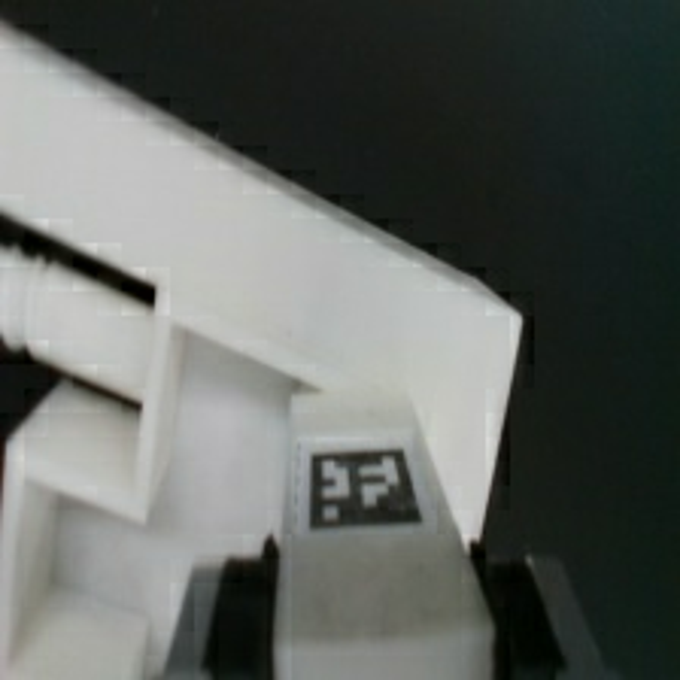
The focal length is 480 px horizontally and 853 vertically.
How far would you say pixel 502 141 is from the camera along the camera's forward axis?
0.488 ft

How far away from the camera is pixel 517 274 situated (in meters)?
0.155

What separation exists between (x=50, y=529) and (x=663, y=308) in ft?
0.662

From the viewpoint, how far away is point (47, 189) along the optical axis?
11.4cm

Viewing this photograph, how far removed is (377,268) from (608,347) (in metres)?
0.090

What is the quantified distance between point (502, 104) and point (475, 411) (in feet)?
0.184

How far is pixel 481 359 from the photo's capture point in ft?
0.417

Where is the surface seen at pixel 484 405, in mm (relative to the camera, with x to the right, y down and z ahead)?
(37, 11, 129)

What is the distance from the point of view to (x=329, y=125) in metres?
0.143

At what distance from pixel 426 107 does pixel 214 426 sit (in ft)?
0.282

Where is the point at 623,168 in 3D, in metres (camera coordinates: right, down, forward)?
(0.089, -0.030, 0.153)

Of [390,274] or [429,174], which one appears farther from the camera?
[429,174]

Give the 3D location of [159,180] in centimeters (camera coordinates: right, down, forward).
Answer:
(-4.4, -2.1, 11.5)

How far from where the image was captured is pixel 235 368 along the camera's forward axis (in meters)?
0.149

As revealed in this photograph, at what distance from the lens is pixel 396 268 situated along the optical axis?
0.401ft

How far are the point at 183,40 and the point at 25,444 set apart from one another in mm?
73

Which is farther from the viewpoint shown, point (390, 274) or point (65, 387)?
point (65, 387)

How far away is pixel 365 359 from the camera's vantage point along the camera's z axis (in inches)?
4.93

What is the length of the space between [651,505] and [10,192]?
20.3cm

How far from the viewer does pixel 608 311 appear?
15.9cm
